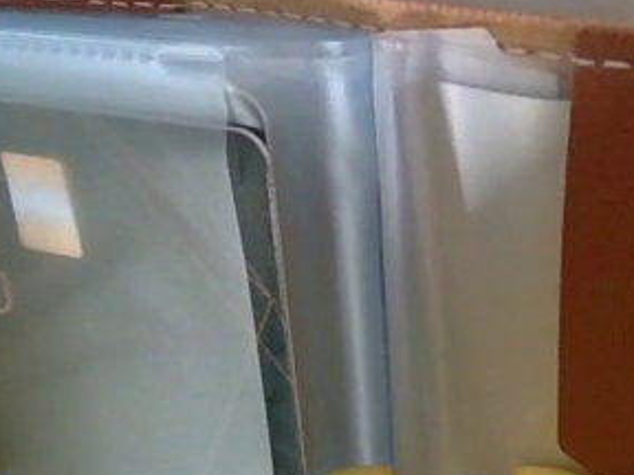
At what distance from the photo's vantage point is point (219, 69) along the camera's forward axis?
77 mm

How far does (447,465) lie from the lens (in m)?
0.093

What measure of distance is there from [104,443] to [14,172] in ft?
0.111

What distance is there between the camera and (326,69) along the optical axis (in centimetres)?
7.4

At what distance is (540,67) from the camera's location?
0.071m

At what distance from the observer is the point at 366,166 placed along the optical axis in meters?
0.080

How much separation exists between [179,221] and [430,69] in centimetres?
2.9

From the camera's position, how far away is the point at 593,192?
7.1 centimetres

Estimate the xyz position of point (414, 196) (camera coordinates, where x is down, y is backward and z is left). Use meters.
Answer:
(-0.004, -0.081, -0.009)

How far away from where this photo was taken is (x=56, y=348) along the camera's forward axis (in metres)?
0.106

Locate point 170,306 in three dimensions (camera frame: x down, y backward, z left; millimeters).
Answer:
(7, -93, 15)

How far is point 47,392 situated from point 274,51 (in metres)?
0.056

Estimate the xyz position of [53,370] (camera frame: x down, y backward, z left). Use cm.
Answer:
(1.5, -10.8, 3.0)

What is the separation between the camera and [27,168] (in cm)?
9.5

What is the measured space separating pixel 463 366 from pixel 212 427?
0.095 feet

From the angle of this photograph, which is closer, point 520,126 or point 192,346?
point 520,126

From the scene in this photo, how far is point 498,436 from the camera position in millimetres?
88

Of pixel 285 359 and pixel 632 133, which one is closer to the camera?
pixel 632 133

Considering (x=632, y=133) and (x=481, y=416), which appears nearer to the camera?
(x=632, y=133)

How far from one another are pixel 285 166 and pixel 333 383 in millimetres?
24
